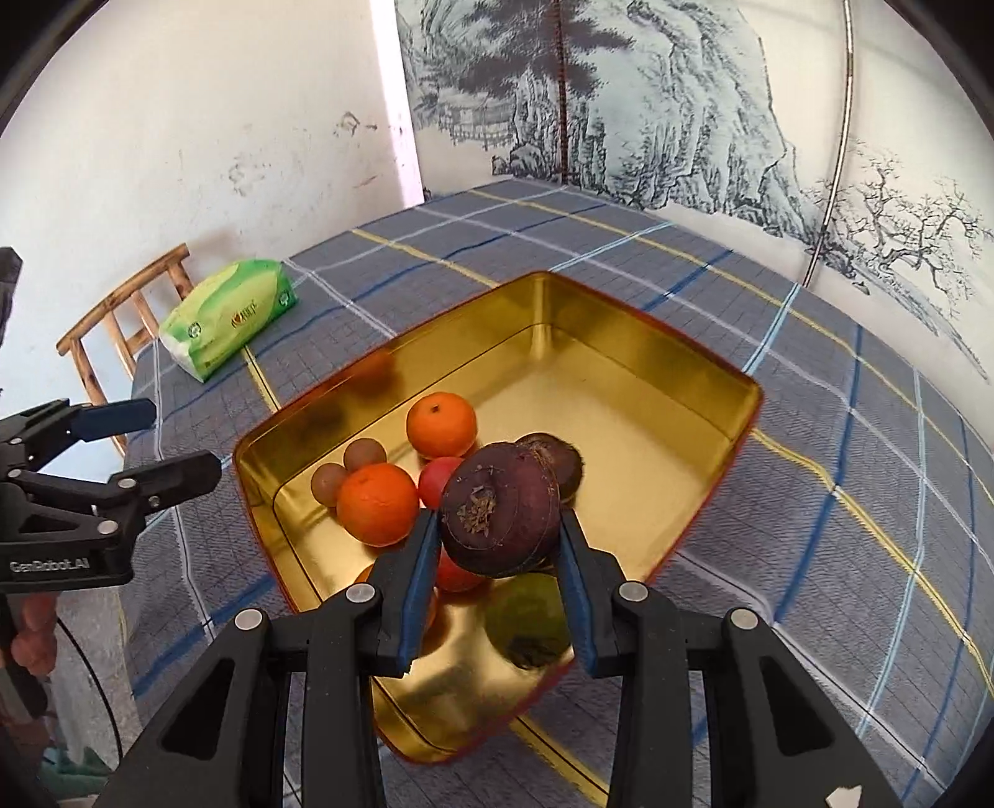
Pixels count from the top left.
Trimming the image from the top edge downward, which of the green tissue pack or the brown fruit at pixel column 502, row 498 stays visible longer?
the brown fruit
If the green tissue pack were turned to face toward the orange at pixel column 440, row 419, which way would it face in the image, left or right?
right
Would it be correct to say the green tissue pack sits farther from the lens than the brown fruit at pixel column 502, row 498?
yes
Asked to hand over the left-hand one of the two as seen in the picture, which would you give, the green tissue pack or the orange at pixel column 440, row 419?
the green tissue pack
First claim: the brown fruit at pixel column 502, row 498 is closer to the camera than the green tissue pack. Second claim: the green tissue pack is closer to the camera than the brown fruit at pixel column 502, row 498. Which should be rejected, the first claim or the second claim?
the second claim
